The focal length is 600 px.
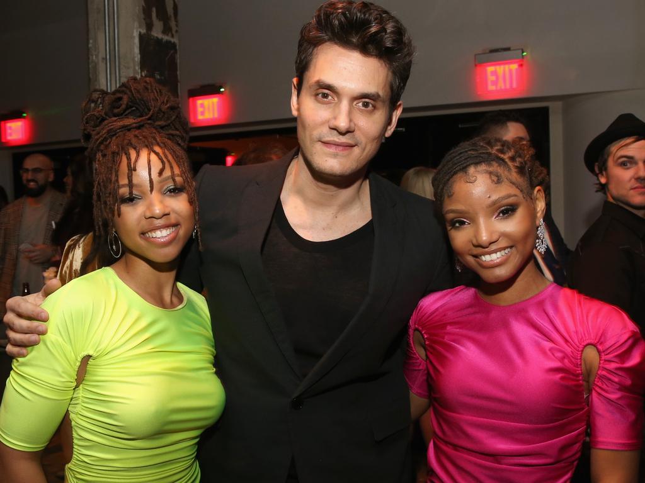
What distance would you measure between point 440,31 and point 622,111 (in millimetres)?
1684

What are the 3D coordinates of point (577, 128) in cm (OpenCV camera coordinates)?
(211, -94, 500)

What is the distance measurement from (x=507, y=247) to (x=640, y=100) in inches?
148

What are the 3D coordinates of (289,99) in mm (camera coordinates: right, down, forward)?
(-327, -1411, 5961)

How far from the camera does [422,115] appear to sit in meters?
5.63

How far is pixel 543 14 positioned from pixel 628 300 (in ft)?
10.9

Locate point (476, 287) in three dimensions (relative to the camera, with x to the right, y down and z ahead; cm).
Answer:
(47, 14, 183)

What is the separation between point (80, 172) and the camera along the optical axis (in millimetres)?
3855

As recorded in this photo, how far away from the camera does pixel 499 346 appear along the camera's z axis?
5.34 ft

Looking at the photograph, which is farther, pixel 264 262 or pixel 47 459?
pixel 47 459

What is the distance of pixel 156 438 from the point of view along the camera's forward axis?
1552mm

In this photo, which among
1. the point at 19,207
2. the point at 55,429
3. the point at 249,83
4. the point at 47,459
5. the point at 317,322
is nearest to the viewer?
the point at 55,429

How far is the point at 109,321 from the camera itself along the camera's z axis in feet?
5.04

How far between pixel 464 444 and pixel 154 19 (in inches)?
96.7

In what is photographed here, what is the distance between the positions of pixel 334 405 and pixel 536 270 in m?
0.70

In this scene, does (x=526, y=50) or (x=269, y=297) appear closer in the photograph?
(x=269, y=297)

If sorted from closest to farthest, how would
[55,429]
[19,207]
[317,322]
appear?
[55,429] → [317,322] → [19,207]

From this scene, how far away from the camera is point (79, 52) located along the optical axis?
719 cm

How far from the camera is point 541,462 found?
154cm

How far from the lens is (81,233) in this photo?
2752mm

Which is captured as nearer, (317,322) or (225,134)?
(317,322)

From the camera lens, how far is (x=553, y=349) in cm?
155

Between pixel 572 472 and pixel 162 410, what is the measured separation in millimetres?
1081
